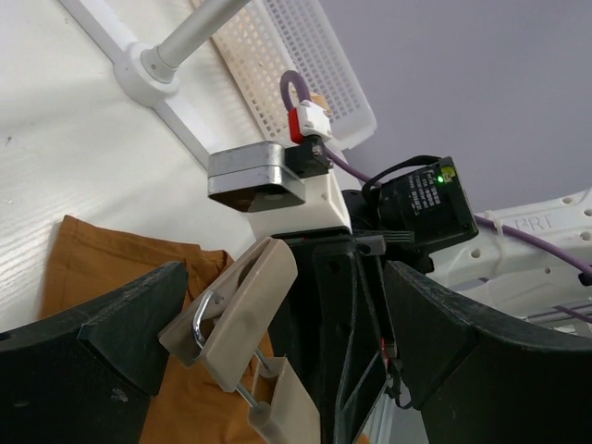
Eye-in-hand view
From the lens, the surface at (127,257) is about 29 centimeters away.
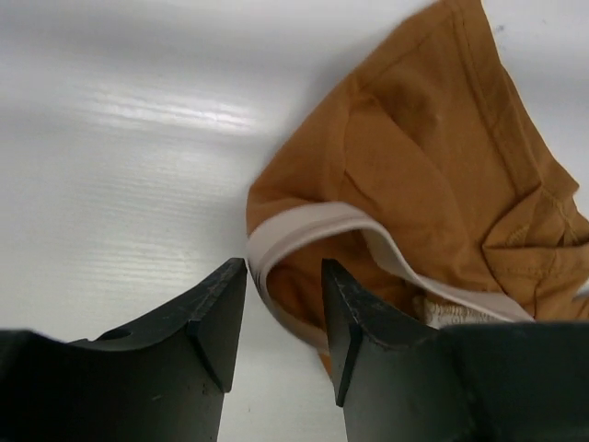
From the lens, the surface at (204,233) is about 19 centimeters away.
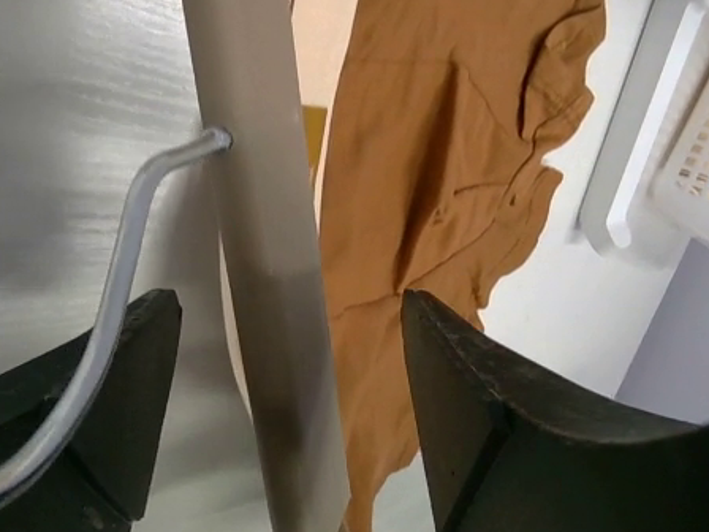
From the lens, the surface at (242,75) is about 11 centimeters away.
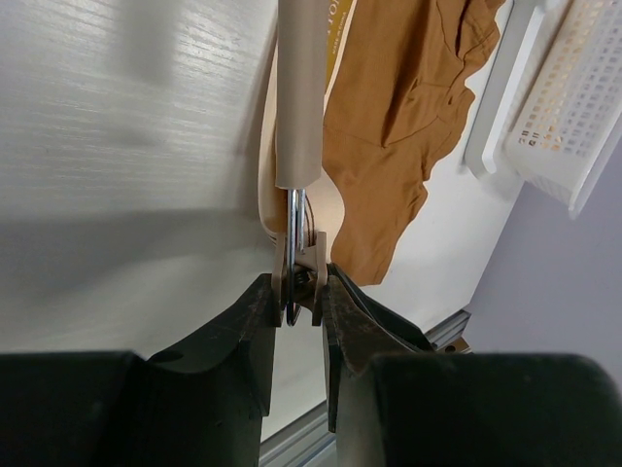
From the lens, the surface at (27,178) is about 11 centimeters away.
